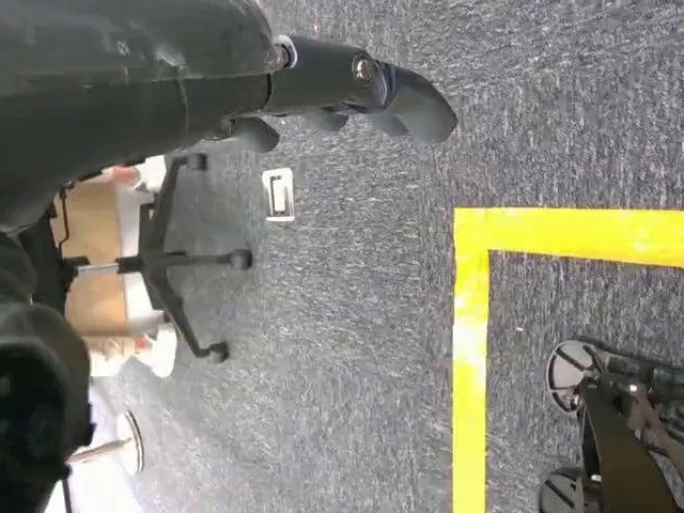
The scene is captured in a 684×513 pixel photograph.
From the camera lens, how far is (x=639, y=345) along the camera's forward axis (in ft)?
1.594

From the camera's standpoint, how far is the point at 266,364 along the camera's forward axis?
1087mm

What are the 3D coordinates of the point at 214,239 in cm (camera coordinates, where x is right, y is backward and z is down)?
(-34.8, -125.7, -4.5)

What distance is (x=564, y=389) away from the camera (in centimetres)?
53.6

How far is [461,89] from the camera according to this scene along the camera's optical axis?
625mm

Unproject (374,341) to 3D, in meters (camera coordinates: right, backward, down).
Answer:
(0.056, -0.806, 0.147)

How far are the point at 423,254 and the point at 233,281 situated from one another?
2.063 feet

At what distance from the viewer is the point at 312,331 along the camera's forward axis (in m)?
0.941

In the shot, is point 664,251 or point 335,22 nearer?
point 664,251

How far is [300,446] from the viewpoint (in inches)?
39.39

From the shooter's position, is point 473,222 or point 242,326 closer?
point 473,222

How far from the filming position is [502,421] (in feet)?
2.052

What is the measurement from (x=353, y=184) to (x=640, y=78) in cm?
44.5

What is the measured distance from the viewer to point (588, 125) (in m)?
0.508

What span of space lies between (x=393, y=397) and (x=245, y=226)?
1.833 feet

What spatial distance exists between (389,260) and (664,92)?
420 mm

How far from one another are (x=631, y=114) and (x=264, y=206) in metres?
0.737

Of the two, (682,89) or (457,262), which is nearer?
(682,89)

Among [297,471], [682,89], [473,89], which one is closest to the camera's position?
[682,89]

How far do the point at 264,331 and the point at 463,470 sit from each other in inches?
21.84

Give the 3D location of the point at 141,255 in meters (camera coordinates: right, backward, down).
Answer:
(-0.624, -1.426, -0.002)

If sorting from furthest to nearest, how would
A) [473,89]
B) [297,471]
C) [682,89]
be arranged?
1. [297,471]
2. [473,89]
3. [682,89]

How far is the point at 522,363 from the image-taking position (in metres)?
0.597
